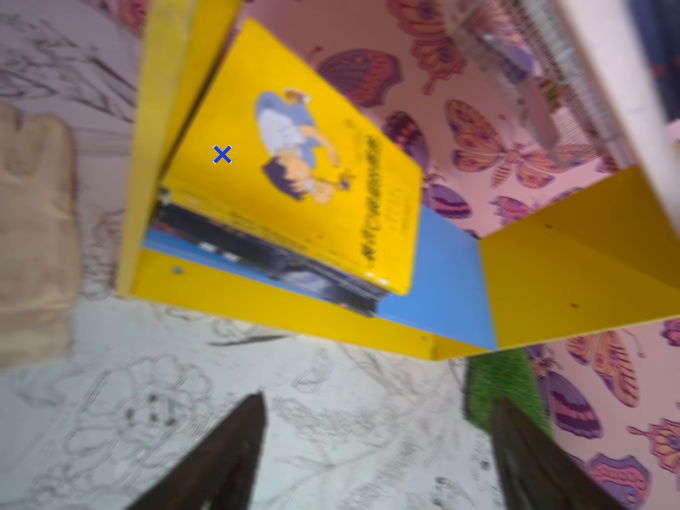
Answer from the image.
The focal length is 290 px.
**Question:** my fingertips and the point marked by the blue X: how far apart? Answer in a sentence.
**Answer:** The separation between the fingertips and the point marked by the blue X measures 0.175 metres.

